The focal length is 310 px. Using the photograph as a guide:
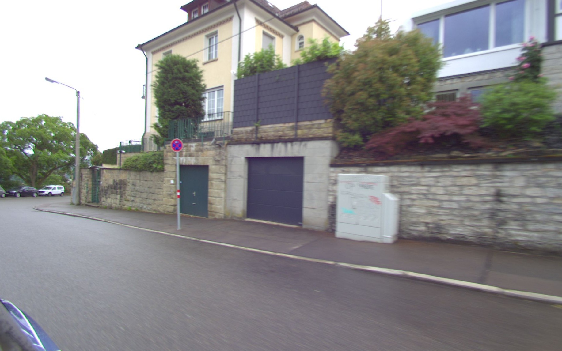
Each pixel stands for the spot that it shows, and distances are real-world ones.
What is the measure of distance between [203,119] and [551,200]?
44.9ft

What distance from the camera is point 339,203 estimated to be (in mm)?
8724

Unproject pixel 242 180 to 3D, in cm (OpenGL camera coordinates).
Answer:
(-141, -16, -1112)

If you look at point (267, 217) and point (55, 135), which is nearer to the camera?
point (267, 217)

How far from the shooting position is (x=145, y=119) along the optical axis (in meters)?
24.9

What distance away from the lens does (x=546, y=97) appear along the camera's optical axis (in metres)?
6.32

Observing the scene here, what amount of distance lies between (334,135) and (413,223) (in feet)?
10.4

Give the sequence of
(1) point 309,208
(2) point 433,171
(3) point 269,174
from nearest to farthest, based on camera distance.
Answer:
1. (2) point 433,171
2. (1) point 309,208
3. (3) point 269,174

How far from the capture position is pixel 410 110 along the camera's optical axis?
8.24m

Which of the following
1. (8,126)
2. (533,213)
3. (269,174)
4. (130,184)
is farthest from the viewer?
(8,126)

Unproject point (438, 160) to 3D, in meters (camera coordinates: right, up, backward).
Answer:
(3.59, 0.34, -7.12)

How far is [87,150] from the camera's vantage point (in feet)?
186

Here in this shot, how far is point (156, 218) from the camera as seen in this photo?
501 inches

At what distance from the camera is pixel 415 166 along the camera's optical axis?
24.8ft

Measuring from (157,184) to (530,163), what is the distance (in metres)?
13.8

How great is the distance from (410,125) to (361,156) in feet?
5.17

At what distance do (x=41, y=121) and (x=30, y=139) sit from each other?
10.5 ft

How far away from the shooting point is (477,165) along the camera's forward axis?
679 cm

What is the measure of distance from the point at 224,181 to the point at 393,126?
6.38m

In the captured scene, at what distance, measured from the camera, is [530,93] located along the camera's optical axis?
21.7ft

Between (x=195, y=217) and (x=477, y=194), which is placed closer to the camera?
(x=477, y=194)

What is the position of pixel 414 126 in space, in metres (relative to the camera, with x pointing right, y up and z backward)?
(3.19, 1.14, -7.42)

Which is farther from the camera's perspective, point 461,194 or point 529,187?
point 461,194
